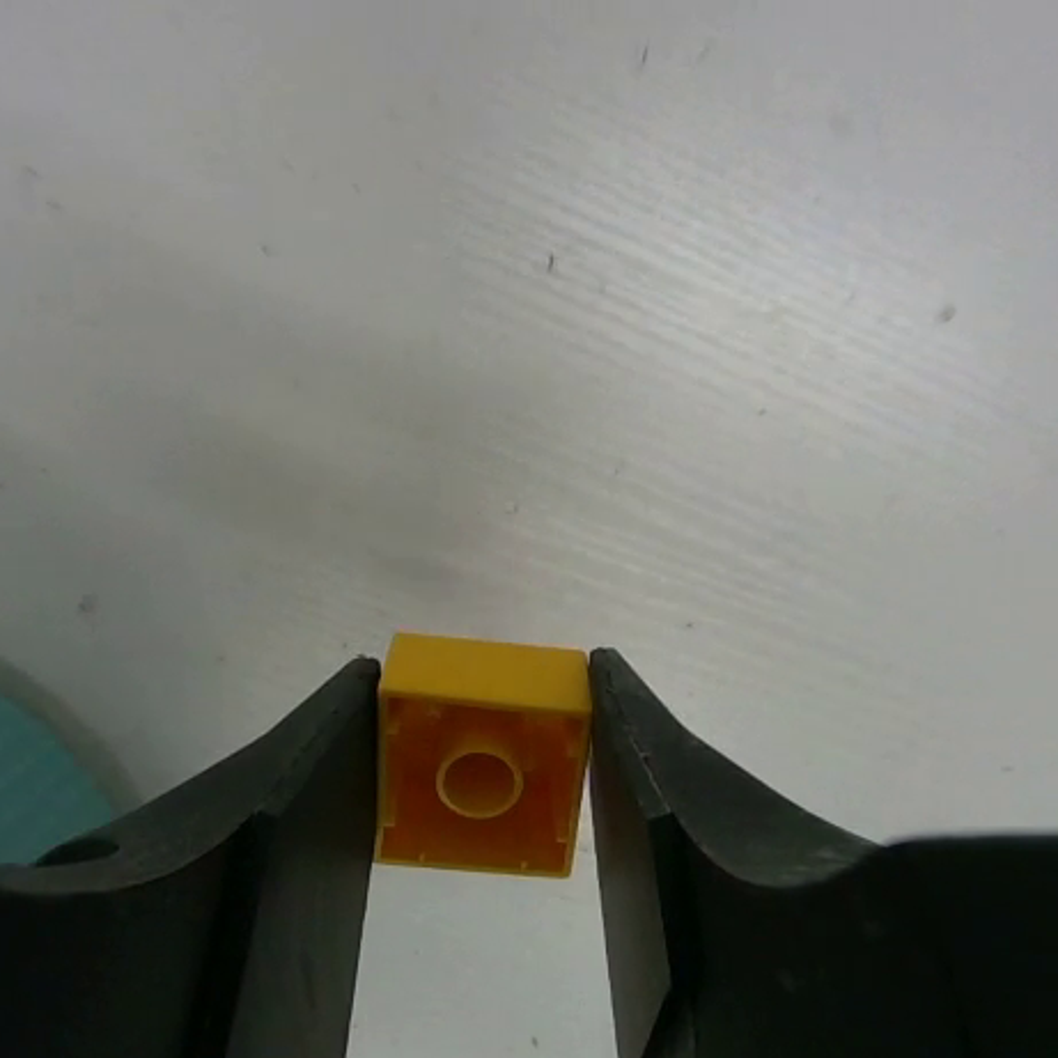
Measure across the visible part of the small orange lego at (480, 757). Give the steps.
Actual size ≈ 3.4 cm
Endpoints: (470, 869), (491, 643)
Size in the image = √((491 - 470)² + (869 - 643)²) = 227 px
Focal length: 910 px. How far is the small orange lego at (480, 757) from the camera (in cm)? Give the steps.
Distance = focal length · actual size / size in the image = 910 · 3.4 / 227 = 13.6 cm
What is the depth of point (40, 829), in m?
0.173
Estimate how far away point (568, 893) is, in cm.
22.7
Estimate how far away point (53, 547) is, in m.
0.205
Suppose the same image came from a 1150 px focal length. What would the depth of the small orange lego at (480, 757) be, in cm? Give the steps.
Distance = focal length · actual size / size in the image = 1150 · 3.4 / 227 = 17.2 cm
